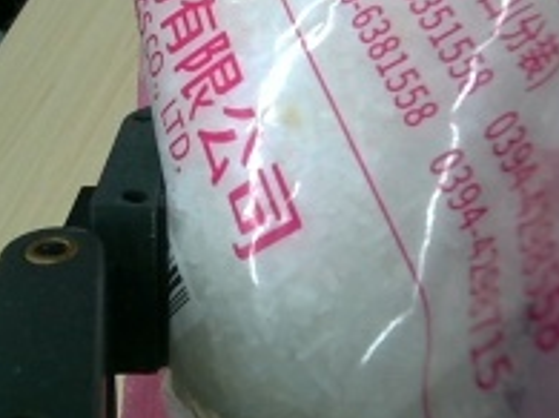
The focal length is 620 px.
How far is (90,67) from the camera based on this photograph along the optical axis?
36.8cm

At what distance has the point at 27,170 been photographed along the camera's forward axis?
0.365 meters

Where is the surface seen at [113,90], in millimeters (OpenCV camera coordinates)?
(-95, -68, 345)

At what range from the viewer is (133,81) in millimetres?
336

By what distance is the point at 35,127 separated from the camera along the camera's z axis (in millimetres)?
379

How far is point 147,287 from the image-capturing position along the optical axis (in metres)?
0.072

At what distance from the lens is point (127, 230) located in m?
0.071

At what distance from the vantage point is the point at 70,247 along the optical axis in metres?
0.067

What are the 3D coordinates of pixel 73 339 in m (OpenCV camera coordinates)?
(-0.018, 0.011, 0.055)

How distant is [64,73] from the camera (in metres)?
0.385
